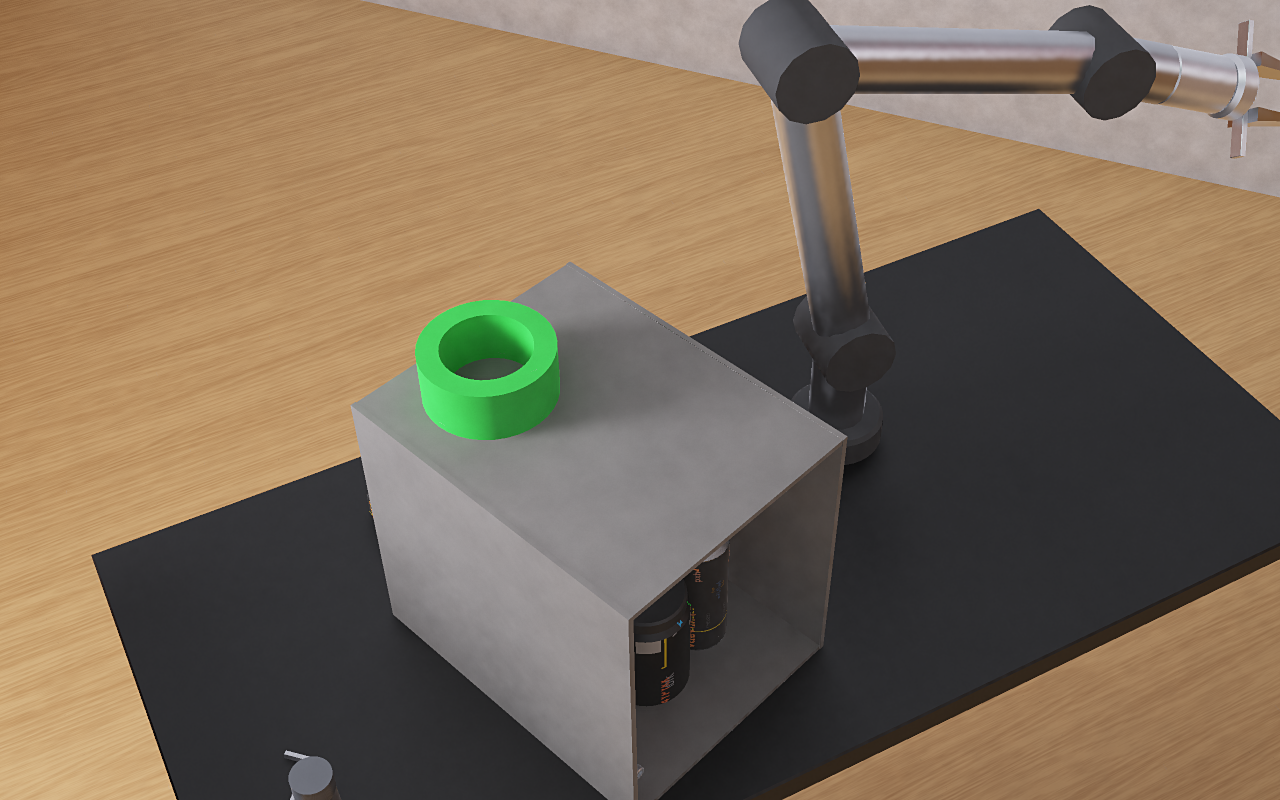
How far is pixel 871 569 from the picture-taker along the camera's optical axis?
1.490 metres

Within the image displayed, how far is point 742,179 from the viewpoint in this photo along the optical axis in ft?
11.258

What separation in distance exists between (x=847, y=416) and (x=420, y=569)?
46.7 cm

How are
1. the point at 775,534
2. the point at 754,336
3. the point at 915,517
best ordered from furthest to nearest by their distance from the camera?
the point at 754,336, the point at 915,517, the point at 775,534

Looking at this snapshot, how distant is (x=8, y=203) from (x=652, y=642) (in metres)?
2.590

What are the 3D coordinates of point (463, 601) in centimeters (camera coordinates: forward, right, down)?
(131.6, -14.8, 16.9)

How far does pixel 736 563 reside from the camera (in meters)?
1.450

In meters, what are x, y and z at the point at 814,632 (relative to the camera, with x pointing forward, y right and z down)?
(1.416, 0.158, 0.210)

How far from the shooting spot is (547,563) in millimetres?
1155

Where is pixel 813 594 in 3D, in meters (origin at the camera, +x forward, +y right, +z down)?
(1.383, 0.153, 0.172)

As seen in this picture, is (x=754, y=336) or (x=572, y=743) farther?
(x=754, y=336)

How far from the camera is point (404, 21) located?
3908 mm

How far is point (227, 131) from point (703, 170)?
1.096 meters

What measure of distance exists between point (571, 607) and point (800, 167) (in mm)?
429

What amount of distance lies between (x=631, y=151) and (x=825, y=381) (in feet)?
6.754

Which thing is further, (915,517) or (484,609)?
(915,517)

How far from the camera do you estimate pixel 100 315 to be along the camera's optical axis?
314.2 cm

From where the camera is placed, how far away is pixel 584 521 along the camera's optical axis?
46.26 inches

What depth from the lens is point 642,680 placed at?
134.4 cm

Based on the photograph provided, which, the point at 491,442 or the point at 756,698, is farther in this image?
the point at 756,698

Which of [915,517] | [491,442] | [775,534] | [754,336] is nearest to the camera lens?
[491,442]

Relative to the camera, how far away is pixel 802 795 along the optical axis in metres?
2.353

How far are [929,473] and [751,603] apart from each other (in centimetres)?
25.0
